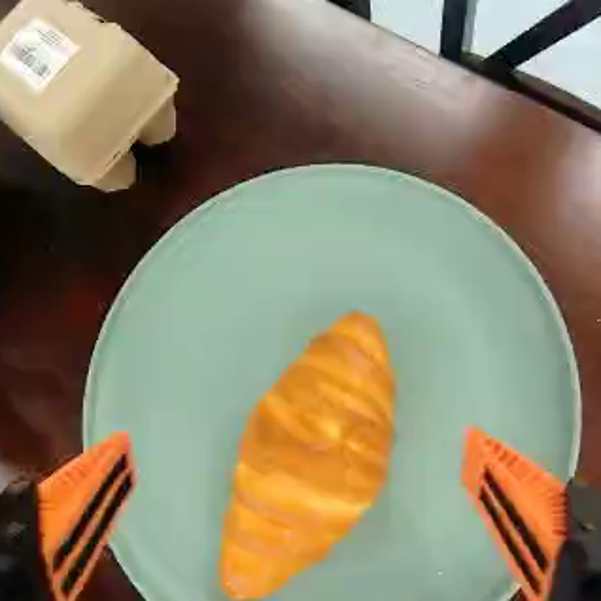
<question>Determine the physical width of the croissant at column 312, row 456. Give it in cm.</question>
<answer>Approx. 6.6 cm.</answer>
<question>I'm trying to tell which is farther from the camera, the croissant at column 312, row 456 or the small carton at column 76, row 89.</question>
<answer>The small carton.</answer>
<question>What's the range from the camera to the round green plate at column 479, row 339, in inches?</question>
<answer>Approx. 8.7 in.</answer>
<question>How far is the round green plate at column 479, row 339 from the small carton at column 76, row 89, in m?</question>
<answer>Approx. 0.271 m.</answer>
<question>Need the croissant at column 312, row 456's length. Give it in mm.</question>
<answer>Approx. 124 mm.</answer>
